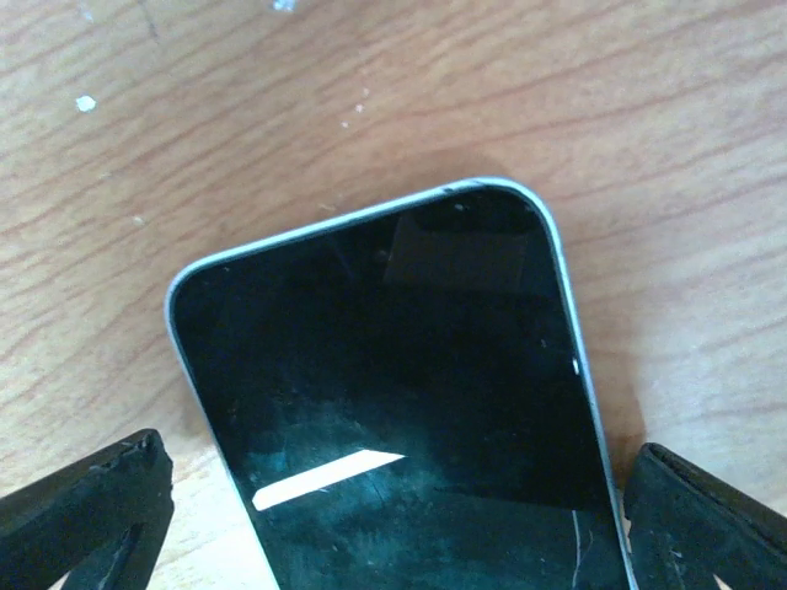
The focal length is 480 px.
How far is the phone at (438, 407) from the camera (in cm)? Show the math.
Physical size ~ 7.0 cm
Endpoints: (222, 456), (588, 374)
Size in pixels = sqrt((588 - 222)**2 + (456 - 374)**2) = 375 px
Distance = focal length * physical size / size in pixels = 480 * 7.0 / 375 = 9.0 cm
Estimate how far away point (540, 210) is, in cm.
7.7
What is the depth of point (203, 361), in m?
0.088
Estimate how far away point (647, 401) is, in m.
0.092
